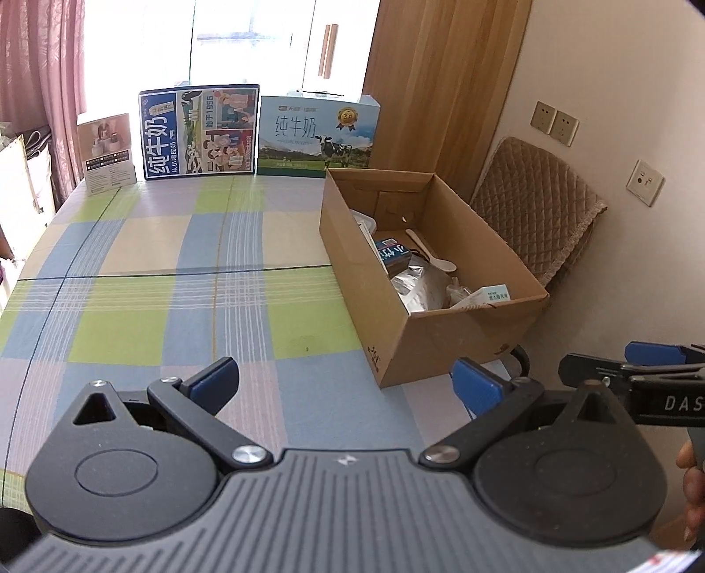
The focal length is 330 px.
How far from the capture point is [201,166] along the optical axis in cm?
68.4

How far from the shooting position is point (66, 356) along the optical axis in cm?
31.9

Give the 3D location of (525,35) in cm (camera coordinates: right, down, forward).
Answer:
(53.4, -76.7, 69.4)

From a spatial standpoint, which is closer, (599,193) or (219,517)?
(219,517)

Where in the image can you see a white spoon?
(433,260)

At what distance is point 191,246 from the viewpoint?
0.521 meters

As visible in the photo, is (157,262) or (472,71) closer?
(157,262)

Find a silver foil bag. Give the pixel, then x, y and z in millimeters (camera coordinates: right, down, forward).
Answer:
(419, 287), at (82, 0, 392)

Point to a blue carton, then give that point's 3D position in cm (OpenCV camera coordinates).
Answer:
[395, 256], at (6.7, -4.6, 49.5)

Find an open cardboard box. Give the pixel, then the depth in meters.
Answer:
(458, 348), 0.372 meters

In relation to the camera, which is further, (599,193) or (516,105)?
(516,105)

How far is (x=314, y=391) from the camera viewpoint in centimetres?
37.3

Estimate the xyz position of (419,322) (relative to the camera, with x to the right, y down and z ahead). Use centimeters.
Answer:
(6.5, 3.4, 30.9)

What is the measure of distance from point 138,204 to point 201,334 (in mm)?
394

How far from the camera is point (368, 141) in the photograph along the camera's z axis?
720mm

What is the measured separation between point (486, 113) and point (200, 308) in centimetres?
96.4

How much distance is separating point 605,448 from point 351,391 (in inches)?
13.56

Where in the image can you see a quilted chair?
(542, 221)

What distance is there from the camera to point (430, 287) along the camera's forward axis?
0.396m

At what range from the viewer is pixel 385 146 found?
891 millimetres

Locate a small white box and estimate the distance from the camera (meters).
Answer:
(108, 152), 0.551 meters

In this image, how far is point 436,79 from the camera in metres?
0.773

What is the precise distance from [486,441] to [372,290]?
301 mm
